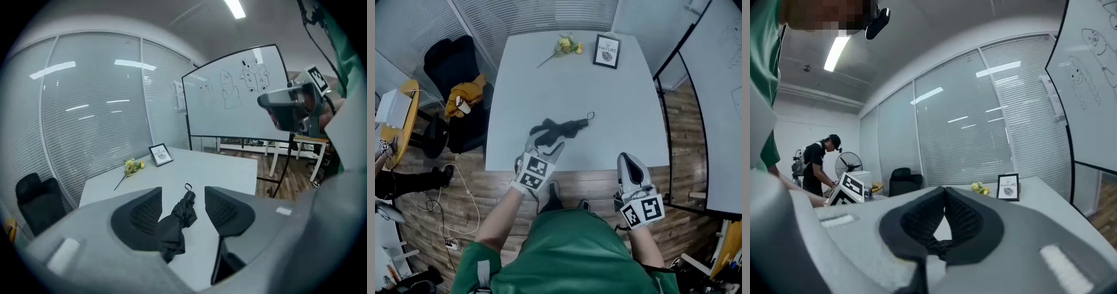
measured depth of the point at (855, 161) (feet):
7.8
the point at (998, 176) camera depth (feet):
2.3
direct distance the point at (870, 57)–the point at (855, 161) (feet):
9.0
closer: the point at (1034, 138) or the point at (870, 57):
point at (1034, 138)
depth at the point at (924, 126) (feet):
4.6
